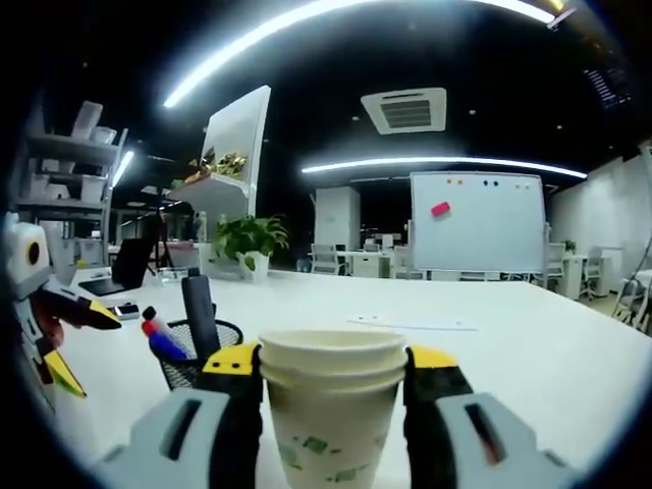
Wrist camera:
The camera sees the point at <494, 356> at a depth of 0.241 m.
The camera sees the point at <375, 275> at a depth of 3.145 m.
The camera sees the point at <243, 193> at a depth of 1.203 m.
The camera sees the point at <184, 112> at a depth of 2.104 m.
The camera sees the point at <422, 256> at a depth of 1.187 m.
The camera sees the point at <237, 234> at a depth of 0.884 m.
